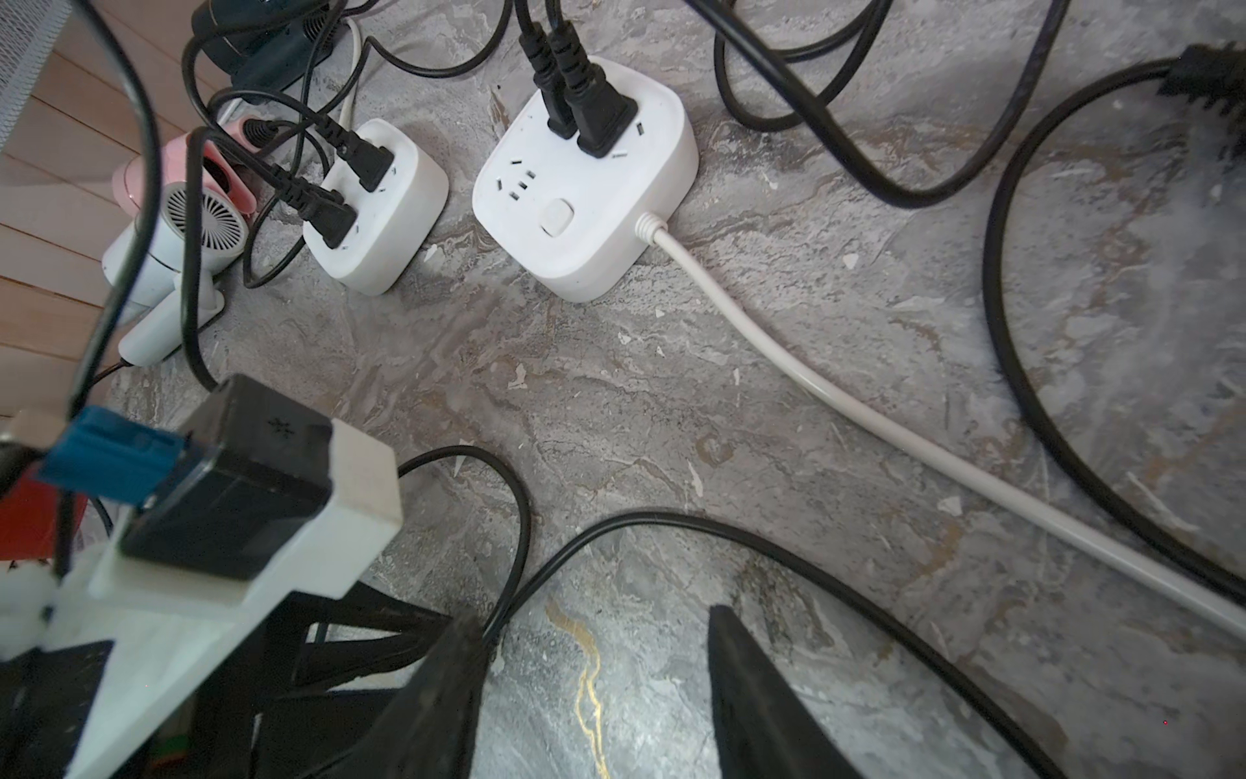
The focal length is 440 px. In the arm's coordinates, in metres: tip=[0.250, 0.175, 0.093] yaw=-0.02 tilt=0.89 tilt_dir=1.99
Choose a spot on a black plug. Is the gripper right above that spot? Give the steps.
Black plug: at (603, 111)
Spot straight below the gripper: (701, 593)
Offset right in the picture ~ -0.018 m
Offset up in the picture ~ 0.181 m
Picture right, in the arm's axes = (cos(yaw), sin(yaw)) = (cos(-0.02), sin(-0.02)) = (1.000, -0.020)
Picture up, in the arm's axes = (-sin(yaw), cos(yaw)) = (0.020, 1.000)
Move = offset right * picture right + offset up * picture up = -0.018 * (1.000, -0.020) + 0.181 * (0.020, 1.000) = (-0.014, 0.181) m
New position = tip + move = (0.250, 0.175) + (-0.014, 0.181) = (0.236, 0.356) m
Distance to move = sqrt((-0.014)**2 + 0.181**2) = 0.182 m
Lined up (within 0.02 m)? 0.182 >= 0.02, so no
